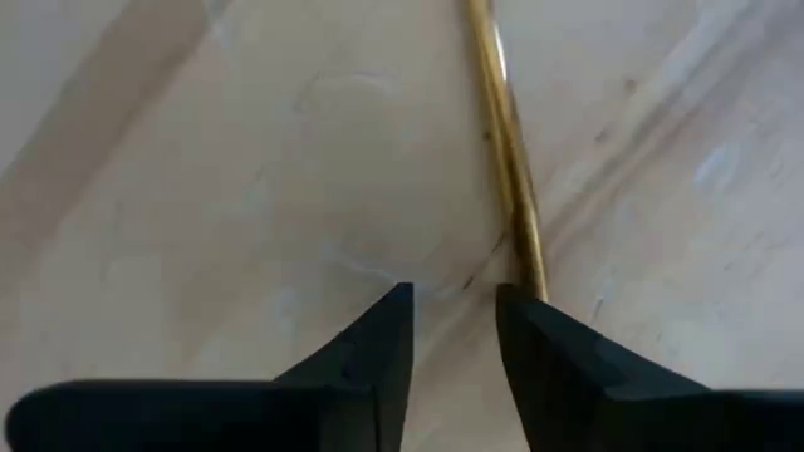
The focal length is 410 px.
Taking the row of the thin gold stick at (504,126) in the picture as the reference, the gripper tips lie below it.
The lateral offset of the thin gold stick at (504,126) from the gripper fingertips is 0.015 m to the right.
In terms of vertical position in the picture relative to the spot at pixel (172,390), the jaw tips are further up.
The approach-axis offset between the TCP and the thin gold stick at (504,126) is 0.009 m.
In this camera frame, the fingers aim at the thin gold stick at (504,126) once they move up.
